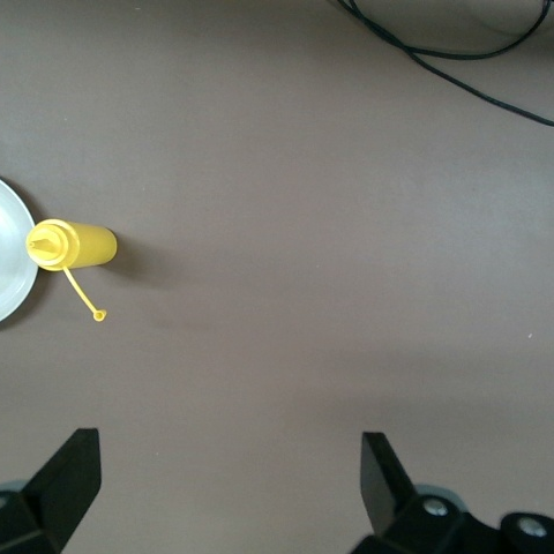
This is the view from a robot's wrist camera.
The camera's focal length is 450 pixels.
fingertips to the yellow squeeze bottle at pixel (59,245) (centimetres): 30.7
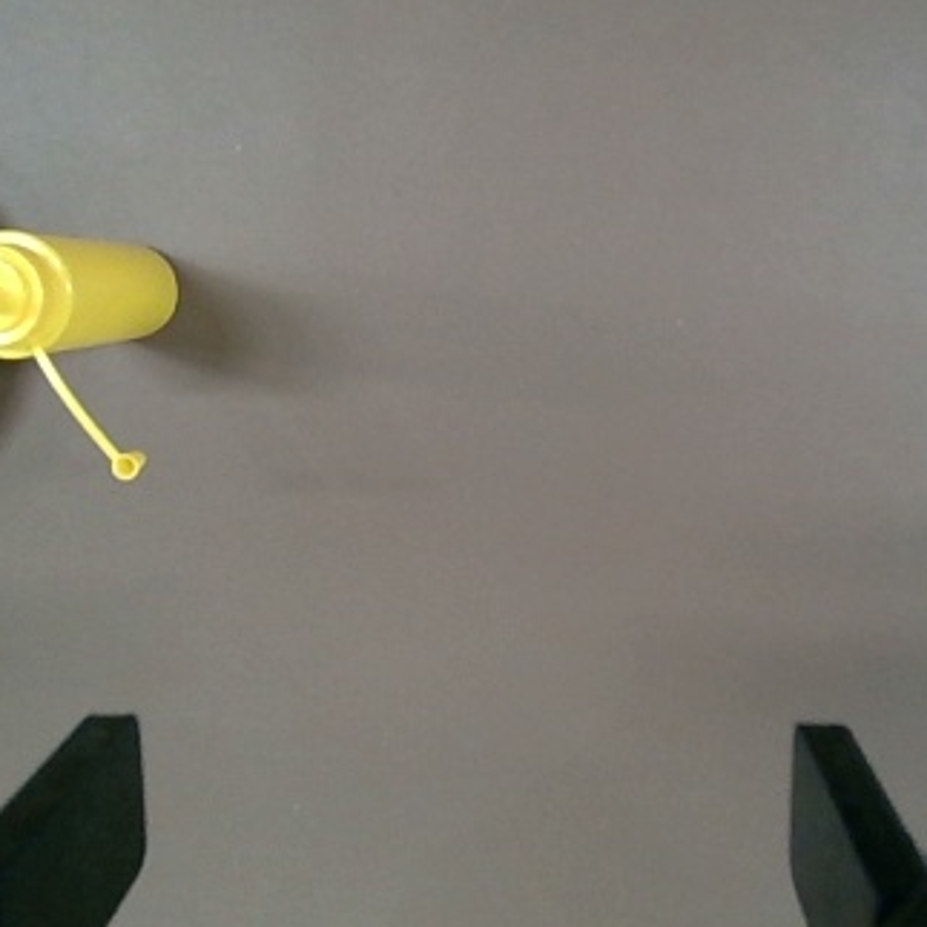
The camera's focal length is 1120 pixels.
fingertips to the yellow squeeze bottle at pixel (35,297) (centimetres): 30.8
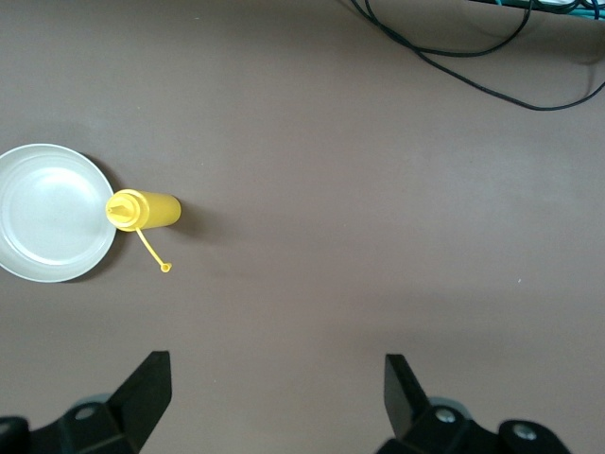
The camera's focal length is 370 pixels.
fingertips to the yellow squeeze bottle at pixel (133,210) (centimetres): 30.9
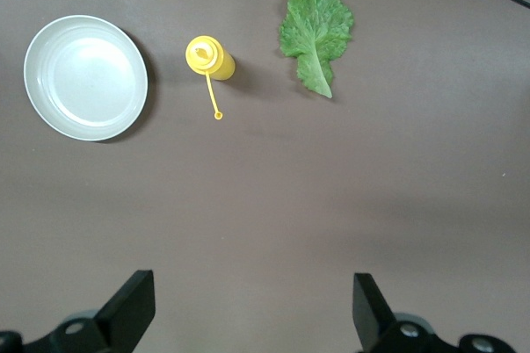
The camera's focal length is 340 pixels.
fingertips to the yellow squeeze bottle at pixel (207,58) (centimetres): 32.2
